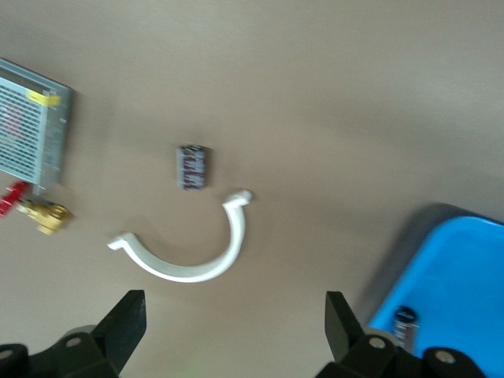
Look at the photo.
Could you work out how far sideways the hand needs to shift to line up with the grey box @ 35,102? Roughly is fine. Tell me briefly.
Answer: Just about 0.22 metres to the left.
Would moving the gripper 0.1 metres in its pointing direction leave it still before the grey box @ 35,102? Answer yes or no.
Answer: Yes
Camera frame question: should the TCP go up or down to point at the grey box @ 35,102? Tell me briefly.
Answer: The answer is up.
